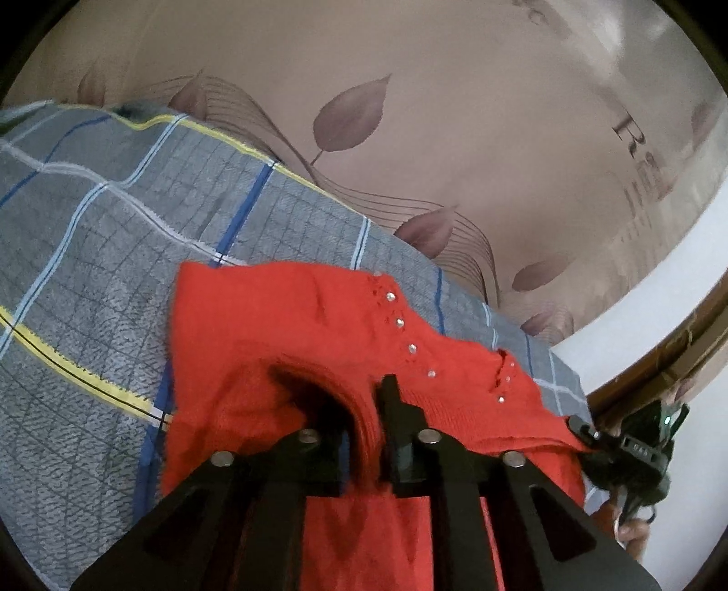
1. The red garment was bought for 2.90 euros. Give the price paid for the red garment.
2.90 euros
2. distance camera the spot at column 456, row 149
Around 22.4 cm
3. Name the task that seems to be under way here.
folding a garment
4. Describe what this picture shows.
A red garment with small shiny buttons is being handled by black grippers on a grey checked surface, beside a beige panel with a leaf pattern.
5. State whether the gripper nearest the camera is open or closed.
The gripper looks slightly open, with a gap between its fingers.
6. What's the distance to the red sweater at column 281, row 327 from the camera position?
Around 14.3 cm
